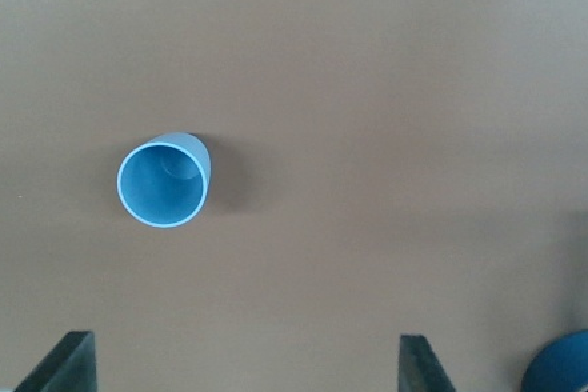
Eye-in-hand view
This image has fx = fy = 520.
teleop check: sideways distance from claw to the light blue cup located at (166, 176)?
11.3 centimetres left
